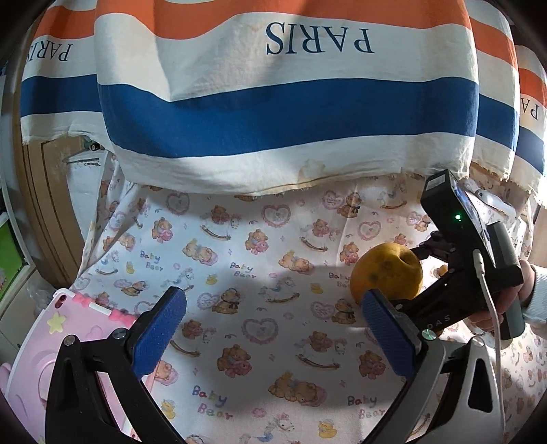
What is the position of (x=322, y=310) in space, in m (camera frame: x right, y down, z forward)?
(0.057, 0.092, 0.219)

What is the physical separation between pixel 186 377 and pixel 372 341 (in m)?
0.19

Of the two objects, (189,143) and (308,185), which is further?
(308,185)

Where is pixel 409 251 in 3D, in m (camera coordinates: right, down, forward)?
(0.161, 0.028, 0.209)

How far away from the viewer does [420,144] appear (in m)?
0.15

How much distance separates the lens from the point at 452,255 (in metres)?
0.16

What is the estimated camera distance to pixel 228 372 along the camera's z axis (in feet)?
0.49

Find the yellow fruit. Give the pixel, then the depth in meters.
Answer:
(386, 275), 0.186 meters

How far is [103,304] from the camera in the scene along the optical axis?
0.596ft

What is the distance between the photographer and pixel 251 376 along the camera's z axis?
14.7cm

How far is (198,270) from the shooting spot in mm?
264

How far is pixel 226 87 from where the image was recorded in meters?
0.15

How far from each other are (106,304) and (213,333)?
144 millimetres

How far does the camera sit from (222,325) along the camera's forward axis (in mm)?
192

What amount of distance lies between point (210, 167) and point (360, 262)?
183 mm

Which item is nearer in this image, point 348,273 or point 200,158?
point 200,158

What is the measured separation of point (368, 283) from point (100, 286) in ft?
1.09

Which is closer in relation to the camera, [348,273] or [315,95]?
[315,95]
